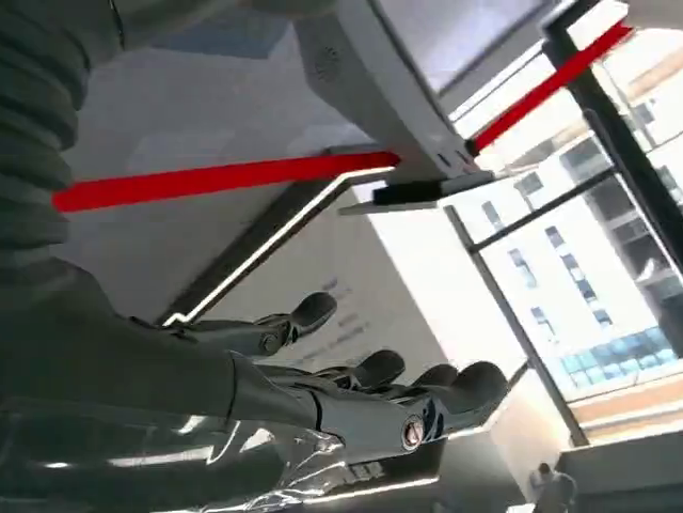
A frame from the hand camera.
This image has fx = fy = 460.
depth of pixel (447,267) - 3.5 metres
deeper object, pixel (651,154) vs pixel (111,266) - Pixel (111,266)
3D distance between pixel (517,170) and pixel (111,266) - 3.1 metres
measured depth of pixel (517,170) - 3.6 metres
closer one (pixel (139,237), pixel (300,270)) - Pixel (139,237)
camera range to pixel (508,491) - 2.9 metres
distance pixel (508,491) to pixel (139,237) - 2.9 metres
